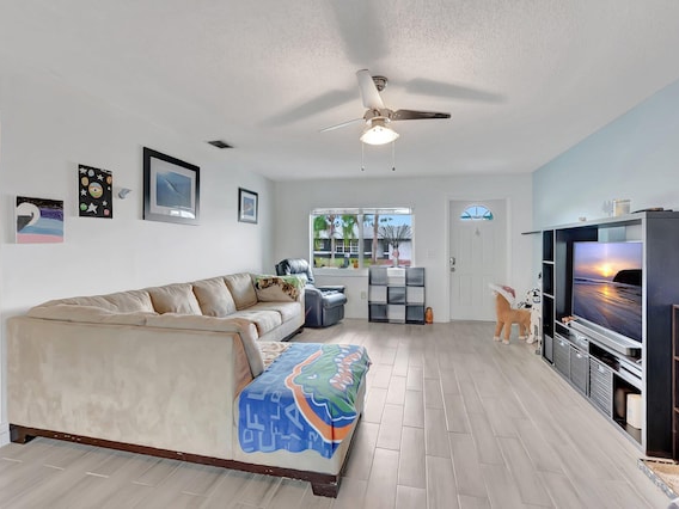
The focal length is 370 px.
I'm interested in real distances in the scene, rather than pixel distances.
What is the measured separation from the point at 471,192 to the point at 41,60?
213 inches

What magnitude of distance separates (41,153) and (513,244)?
5.83 meters

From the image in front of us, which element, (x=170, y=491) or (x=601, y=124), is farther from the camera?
(x=601, y=124)

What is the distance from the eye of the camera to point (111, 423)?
2096mm

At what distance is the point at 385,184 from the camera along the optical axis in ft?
20.3

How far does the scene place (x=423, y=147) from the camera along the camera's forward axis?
13.9 feet

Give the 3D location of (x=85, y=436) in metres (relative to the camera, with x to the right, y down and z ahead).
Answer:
(-1.51, 1.08, 2.18)

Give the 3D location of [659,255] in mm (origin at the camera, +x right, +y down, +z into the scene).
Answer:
(1893, 3, 2168)

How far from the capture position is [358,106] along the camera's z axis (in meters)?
3.01

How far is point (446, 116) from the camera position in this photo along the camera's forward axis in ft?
8.37

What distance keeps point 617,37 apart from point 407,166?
3.30 m

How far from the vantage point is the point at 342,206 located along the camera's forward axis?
6355mm

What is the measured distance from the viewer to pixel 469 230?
19.9 ft

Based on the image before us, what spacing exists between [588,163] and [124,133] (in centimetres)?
450

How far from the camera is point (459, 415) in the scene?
105 inches

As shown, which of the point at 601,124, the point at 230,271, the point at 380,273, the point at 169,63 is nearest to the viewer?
the point at 169,63

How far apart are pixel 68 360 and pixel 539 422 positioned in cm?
307

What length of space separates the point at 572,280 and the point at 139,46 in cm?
391

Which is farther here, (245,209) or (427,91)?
(245,209)

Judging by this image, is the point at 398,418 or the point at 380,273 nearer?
the point at 398,418

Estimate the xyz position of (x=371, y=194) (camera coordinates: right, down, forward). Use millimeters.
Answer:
(542, -1031, 6254)

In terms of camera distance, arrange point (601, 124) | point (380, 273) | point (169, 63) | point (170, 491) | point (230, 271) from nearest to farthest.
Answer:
point (170, 491), point (169, 63), point (601, 124), point (230, 271), point (380, 273)

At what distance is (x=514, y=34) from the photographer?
6.50 feet
